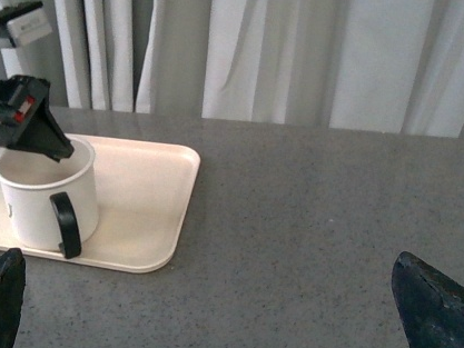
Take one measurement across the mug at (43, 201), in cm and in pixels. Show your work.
True size ≈ 8.6 cm
Edges: (6, 209), (95, 192)
Size in the image = √((95 - 6)² + (209 - 192)²) = 91 px
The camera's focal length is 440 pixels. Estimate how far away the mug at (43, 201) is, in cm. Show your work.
Depth = focal length × true size / size in the image = 440 × 8.6 / 91 = 41.6 cm
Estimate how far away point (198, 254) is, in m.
0.434
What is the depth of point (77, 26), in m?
0.642
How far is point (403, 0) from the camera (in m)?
0.518
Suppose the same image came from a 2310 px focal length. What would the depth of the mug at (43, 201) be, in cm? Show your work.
Depth = focal length × true size / size in the image = 2310 × 8.6 / 91 = 218.3 cm
